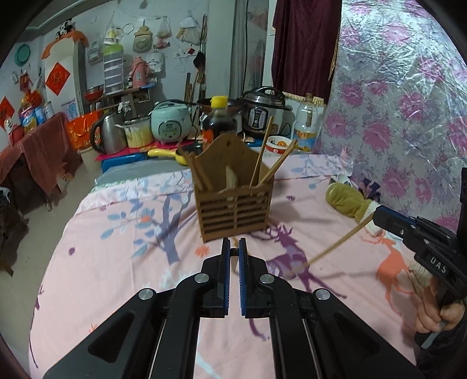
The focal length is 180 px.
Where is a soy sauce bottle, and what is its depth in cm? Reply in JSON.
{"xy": [218, 123], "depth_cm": 33.4}
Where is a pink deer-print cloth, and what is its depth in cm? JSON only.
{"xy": [132, 236], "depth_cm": 35.2}
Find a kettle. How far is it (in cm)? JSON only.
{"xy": [114, 142], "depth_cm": 77.5}
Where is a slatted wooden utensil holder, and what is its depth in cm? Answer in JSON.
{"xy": [234, 208], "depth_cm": 33.5}
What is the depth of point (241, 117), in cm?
94.0
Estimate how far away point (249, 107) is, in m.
0.88
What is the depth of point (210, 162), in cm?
33.4
